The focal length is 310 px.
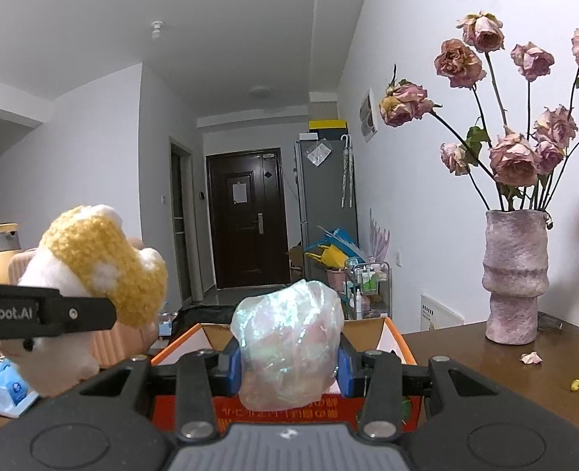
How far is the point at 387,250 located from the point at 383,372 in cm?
209.9

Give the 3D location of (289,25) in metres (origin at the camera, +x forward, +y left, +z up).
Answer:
(2.317, 0.003, 1.877)

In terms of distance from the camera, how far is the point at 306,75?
340.6 centimetres

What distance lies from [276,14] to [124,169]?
1.92 metres

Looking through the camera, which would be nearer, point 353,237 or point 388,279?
point 388,279

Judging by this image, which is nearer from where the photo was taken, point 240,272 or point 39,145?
point 39,145

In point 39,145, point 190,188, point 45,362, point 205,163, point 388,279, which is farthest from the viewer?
point 205,163

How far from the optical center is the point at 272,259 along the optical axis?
4893 millimetres

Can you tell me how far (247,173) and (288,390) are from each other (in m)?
4.89

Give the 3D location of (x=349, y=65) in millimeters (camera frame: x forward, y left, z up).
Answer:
(2630, -565, 1644)

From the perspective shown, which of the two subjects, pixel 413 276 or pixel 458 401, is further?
pixel 413 276

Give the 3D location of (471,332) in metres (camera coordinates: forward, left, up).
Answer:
(0.530, -0.370, -0.187)

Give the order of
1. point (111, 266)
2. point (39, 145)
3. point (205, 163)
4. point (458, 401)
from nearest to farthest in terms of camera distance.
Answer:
point (458, 401)
point (111, 266)
point (39, 145)
point (205, 163)

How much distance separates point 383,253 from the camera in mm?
2164

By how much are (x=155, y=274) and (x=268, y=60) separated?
339.7 centimetres

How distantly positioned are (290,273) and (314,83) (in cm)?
280.6

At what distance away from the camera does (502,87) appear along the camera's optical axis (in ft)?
2.15

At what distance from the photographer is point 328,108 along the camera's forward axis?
11.890 feet

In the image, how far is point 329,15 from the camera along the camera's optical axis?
2.02 meters

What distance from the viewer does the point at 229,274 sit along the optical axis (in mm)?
4900

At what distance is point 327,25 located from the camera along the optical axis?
2176mm

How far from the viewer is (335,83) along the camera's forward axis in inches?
131.50

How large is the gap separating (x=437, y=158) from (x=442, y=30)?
55.3 centimetres
